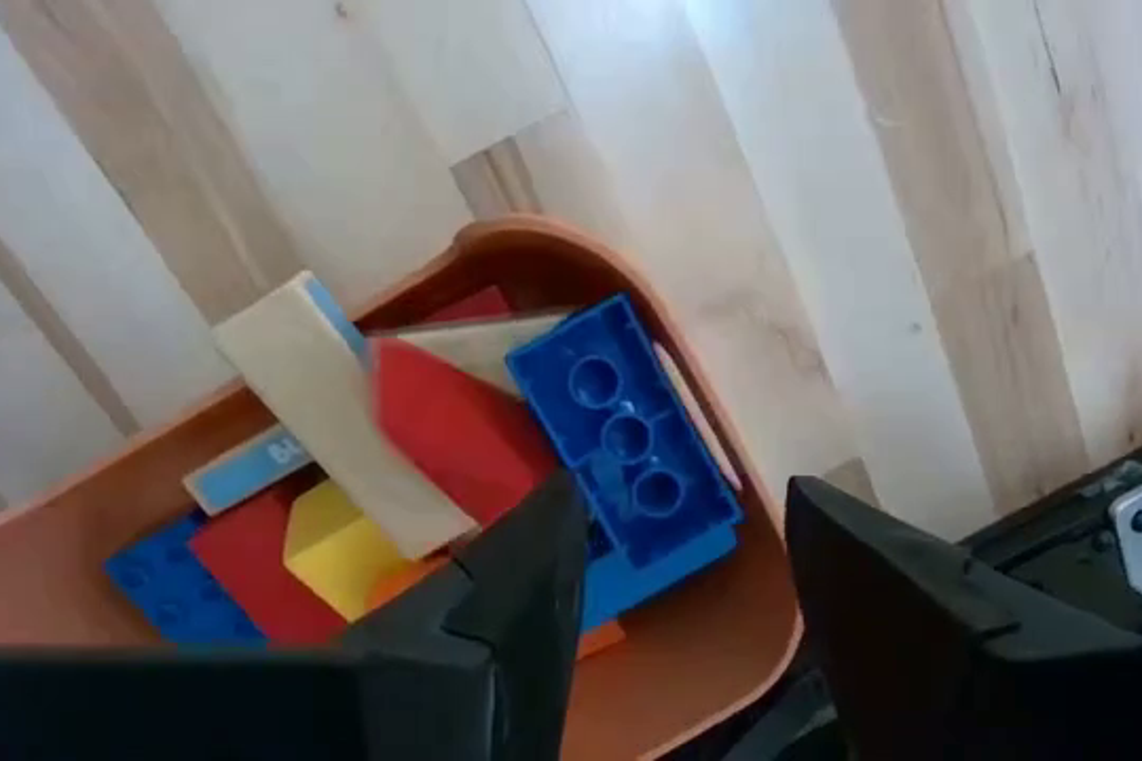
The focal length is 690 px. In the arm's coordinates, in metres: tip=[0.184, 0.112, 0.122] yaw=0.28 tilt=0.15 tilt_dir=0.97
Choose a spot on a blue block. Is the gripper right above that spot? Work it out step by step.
Blue block: pixel (586, 370)
Going straight down, the gripper lands at: (644, 398)
Gap right in the image: about -0.014 m
Gap up in the image: about 0.007 m
Image right, in the arm's axes = (cos(yaw), sin(yaw)) = (cos(0.28), sin(0.28)) = (0.961, 0.276)
Image up, in the arm's axes = (-sin(yaw), cos(yaw)) = (-0.276, 0.961)
Move = gap right * image right + gap up * image up = -0.014 * (0.961, 0.276) + 0.007 * (-0.276, 0.961) = (-0.015, 0.003) m
New position = tip + move = (0.184, 0.112) + (-0.015, 0.003) = (0.169, 0.115) m
Distance to move = sqrt((-0.015)^2 + 0.003^2) = 0.015 m
Lined up (within 0.02 m)? 0.015 < 0.02, so yes
